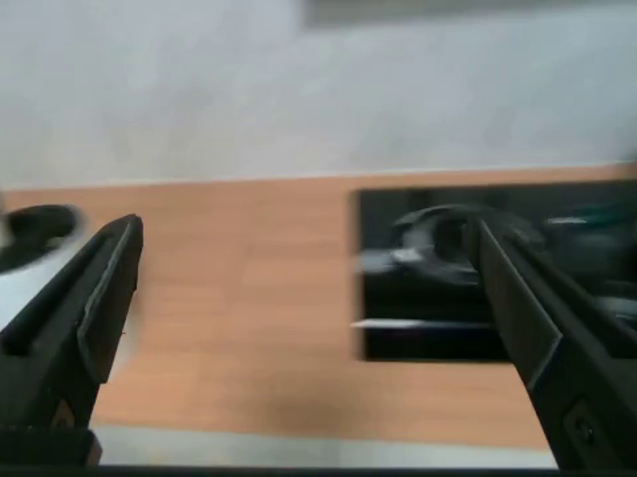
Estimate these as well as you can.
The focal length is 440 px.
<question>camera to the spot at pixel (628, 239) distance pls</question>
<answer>64.8 cm</answer>
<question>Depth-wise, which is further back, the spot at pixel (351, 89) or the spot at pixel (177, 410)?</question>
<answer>the spot at pixel (351, 89)</answer>
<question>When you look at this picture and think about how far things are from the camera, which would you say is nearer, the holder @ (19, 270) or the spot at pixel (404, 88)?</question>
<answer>the holder @ (19, 270)</answer>
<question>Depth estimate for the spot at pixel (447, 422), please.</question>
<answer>45.8 cm</answer>
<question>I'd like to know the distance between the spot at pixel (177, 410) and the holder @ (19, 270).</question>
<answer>22.3 cm</answer>
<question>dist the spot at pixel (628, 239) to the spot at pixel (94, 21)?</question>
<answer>92.3 cm</answer>
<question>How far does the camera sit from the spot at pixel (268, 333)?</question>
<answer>54.6 cm</answer>
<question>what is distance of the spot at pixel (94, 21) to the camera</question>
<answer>74.0 cm</answer>
